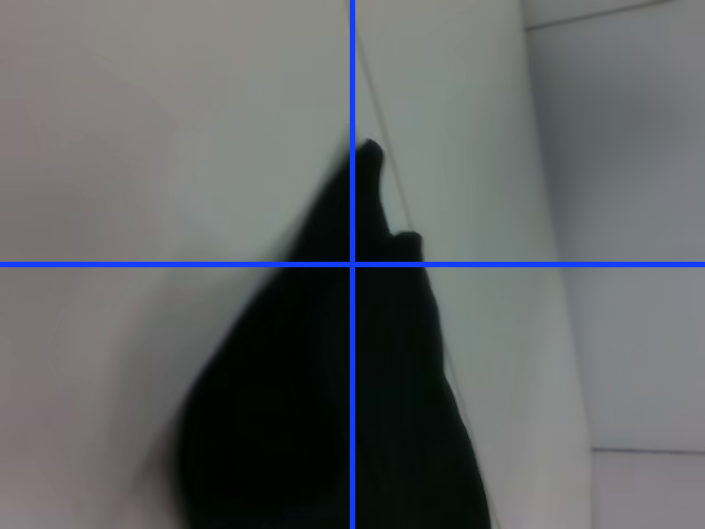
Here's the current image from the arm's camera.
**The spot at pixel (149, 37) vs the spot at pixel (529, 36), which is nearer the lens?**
The spot at pixel (149, 37).

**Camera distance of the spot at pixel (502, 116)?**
Around 69.3 cm.

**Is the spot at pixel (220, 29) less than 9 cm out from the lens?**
No.

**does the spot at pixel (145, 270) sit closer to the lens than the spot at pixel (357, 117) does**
Yes.

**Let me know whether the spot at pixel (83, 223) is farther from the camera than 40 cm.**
No.

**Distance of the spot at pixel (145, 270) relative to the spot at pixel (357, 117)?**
Around 17.8 cm.

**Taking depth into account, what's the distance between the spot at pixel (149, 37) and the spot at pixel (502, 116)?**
Around 55.6 cm.

